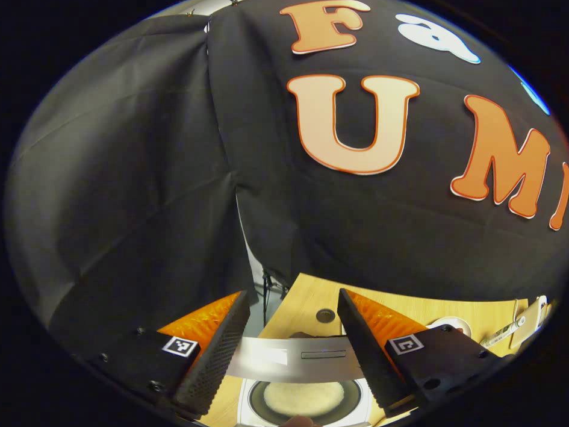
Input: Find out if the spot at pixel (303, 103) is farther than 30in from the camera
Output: No.
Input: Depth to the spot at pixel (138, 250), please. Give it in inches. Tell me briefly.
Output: 16.5in, roughly.
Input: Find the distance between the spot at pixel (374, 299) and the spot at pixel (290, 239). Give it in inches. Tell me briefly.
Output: About 17.4in apart.
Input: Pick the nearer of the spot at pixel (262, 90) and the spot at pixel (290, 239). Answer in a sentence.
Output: The spot at pixel (262, 90) sits closer.
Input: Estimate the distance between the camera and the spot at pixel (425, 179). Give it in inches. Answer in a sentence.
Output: The camera is 13.8in from the spot at pixel (425, 179).
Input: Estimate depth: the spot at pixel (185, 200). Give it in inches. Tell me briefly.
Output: Approximately 22.5in.
